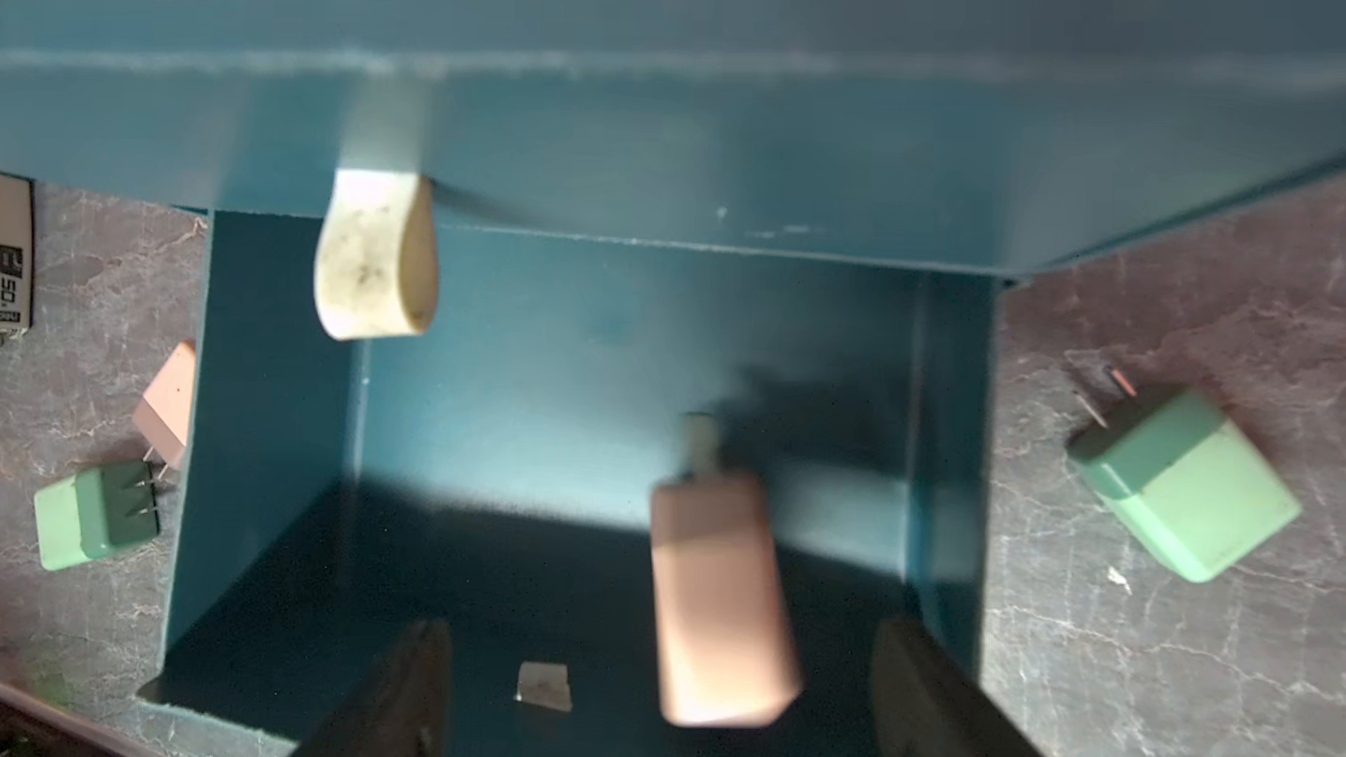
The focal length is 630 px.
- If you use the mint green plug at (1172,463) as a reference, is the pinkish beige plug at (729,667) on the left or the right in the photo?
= left
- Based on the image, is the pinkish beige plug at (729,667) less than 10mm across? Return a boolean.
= false
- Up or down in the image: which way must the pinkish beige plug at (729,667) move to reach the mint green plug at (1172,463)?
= up
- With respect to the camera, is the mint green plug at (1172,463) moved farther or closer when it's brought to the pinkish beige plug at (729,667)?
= closer
